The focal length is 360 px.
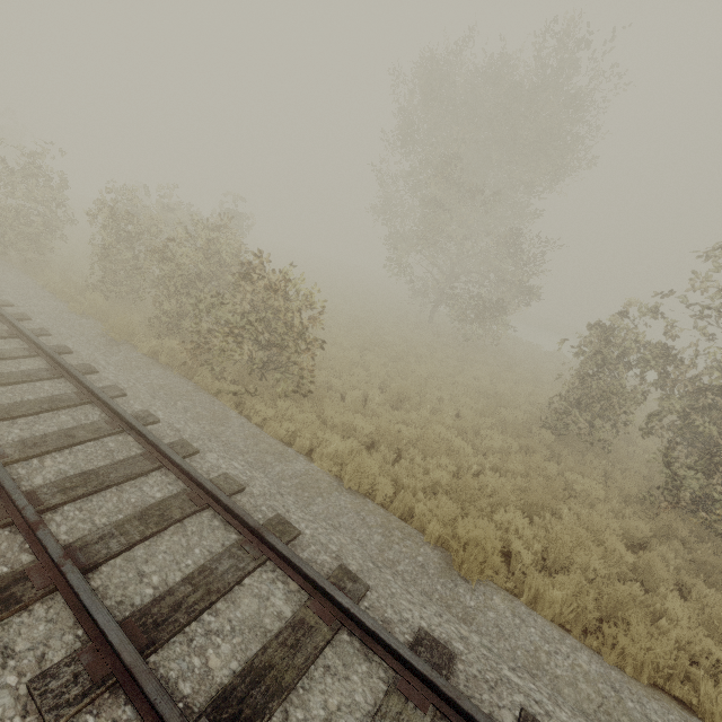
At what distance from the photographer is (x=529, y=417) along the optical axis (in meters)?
11.3

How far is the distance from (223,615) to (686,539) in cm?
896

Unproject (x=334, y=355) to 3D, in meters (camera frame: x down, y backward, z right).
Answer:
(-0.18, -12.98, -0.95)

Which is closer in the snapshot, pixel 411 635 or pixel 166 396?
pixel 411 635

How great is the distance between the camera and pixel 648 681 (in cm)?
446

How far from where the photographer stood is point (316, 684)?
3070 mm

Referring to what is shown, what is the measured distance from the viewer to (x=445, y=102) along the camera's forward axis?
1659cm

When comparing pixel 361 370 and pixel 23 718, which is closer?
pixel 23 718

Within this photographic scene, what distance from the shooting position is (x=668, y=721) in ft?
12.1

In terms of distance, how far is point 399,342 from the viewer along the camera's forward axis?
16.5m

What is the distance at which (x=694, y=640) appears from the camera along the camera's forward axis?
4.86 m

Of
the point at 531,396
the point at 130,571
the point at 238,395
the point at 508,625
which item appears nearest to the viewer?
the point at 130,571

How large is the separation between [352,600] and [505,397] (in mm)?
10850

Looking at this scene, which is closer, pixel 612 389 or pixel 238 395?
pixel 238 395

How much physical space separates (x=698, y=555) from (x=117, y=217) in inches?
641

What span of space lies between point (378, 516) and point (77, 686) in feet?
12.0

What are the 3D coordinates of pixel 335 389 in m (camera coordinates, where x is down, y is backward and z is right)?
(0.83, -10.46, -0.74)

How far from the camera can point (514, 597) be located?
190 inches

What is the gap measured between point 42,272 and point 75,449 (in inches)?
453

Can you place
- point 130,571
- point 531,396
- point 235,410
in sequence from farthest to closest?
point 531,396 > point 235,410 > point 130,571

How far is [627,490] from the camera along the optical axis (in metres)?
8.41

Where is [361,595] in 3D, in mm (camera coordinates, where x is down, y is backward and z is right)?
(2518, -3883, 6)

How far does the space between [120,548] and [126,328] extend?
21.6 ft
